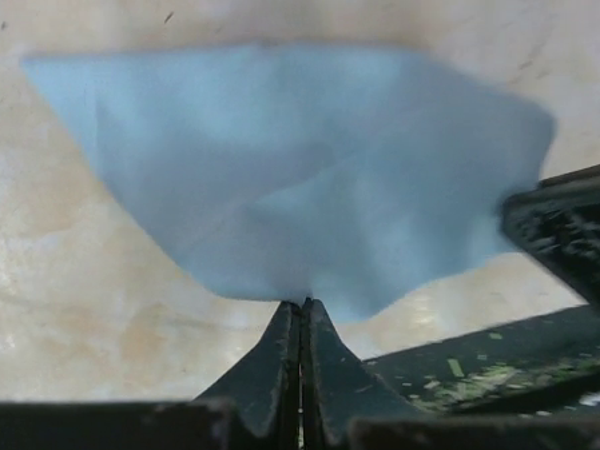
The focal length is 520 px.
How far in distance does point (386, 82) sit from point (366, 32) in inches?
0.70

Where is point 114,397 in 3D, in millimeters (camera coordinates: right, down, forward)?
(-67, 62, 184)

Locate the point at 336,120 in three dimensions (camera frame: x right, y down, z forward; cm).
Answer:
(1.2, -3.5, 17.6)

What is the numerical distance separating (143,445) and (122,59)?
15.8 cm

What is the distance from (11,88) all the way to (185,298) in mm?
87

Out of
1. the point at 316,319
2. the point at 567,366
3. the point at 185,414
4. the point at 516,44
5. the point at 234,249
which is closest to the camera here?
the point at 185,414

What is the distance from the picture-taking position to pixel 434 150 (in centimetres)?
17.7

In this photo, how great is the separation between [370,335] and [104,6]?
0.14m

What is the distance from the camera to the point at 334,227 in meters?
0.17

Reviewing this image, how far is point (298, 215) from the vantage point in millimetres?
170

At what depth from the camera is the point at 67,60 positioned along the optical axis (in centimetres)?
16.5

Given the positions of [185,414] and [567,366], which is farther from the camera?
[567,366]

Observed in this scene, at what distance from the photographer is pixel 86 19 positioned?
0.16 metres

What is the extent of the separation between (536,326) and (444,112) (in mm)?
102

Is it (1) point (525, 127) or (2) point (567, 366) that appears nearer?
(1) point (525, 127)

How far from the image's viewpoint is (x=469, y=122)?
0.18 meters

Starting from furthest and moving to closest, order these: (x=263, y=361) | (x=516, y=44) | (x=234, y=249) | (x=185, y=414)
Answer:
(x=516, y=44), (x=234, y=249), (x=263, y=361), (x=185, y=414)

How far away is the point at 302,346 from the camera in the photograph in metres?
0.11

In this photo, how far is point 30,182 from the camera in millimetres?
168

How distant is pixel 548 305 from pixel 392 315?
0.07m

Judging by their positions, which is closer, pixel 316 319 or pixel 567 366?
pixel 316 319

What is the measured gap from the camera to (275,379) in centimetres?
8.8

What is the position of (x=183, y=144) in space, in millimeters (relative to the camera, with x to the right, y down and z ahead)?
(-38, -26, 172)
